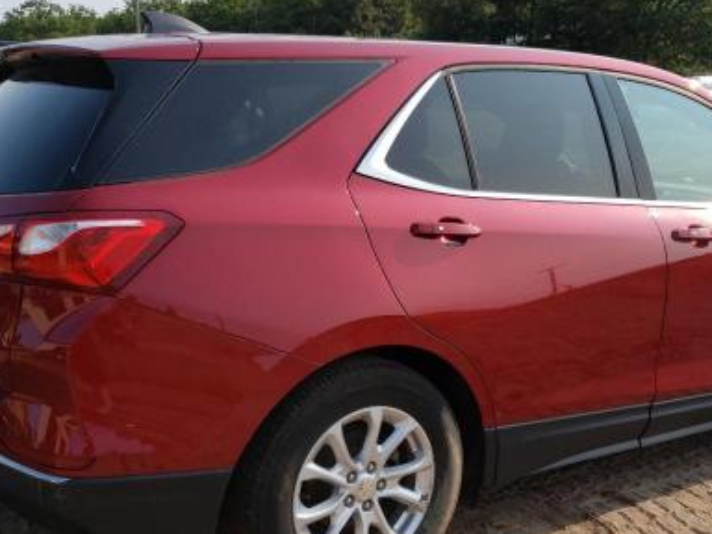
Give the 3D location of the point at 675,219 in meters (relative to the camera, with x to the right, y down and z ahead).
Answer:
(1.21, -0.18, 3.76)

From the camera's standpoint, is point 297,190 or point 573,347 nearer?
point 297,190

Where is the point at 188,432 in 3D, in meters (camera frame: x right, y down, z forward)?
(-0.44, 0.44, 2.70)

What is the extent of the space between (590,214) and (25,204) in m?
1.87

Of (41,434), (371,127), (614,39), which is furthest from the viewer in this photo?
(614,39)

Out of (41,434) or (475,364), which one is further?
(475,364)

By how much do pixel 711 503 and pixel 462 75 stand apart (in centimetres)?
197

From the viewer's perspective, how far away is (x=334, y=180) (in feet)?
9.72

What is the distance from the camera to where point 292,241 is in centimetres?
282

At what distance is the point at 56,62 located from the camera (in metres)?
3.13

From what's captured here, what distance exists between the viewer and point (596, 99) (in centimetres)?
374

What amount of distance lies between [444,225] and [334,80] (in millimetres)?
554

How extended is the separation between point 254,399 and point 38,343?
22.6 inches

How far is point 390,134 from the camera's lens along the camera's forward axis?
10.3 feet

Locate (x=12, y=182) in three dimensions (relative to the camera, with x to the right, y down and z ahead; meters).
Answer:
(-0.94, -0.23, 2.85)

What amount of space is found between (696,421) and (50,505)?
254 cm

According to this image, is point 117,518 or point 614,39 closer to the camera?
point 117,518

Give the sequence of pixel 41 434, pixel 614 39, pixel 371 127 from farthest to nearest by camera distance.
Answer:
pixel 614 39 > pixel 371 127 > pixel 41 434

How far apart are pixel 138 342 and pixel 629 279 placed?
5.92 feet

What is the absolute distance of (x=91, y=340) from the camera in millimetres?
2583

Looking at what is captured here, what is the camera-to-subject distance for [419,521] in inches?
125

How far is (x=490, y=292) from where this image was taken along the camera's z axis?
3.18 metres

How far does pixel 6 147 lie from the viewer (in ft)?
9.91
